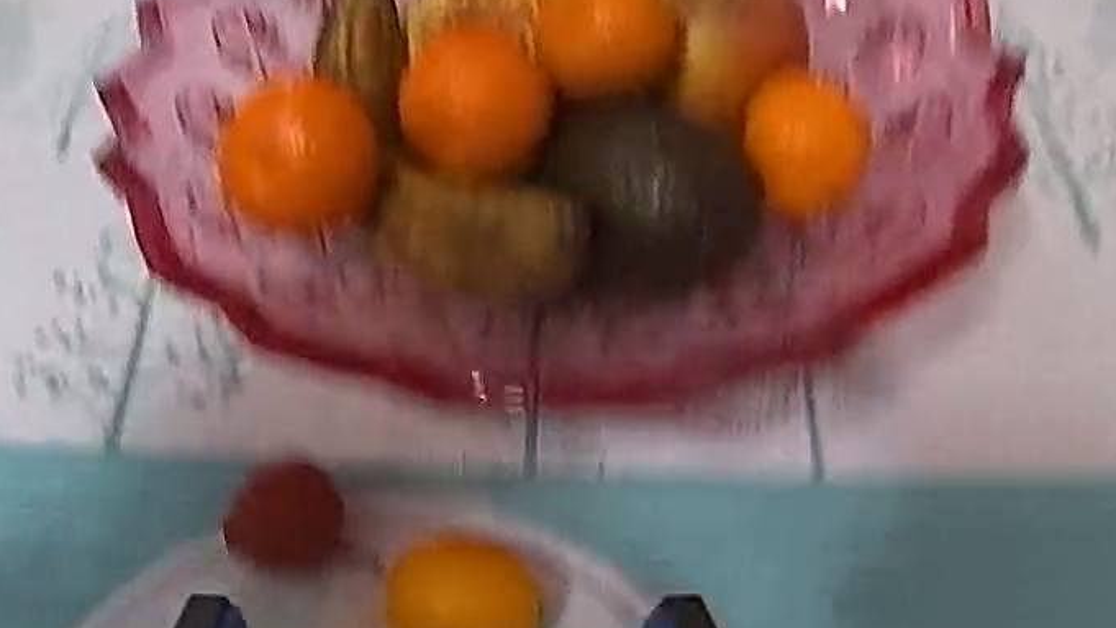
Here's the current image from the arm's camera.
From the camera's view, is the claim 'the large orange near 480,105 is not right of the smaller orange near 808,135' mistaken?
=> No
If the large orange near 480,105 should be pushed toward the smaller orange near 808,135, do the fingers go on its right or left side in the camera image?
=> Left
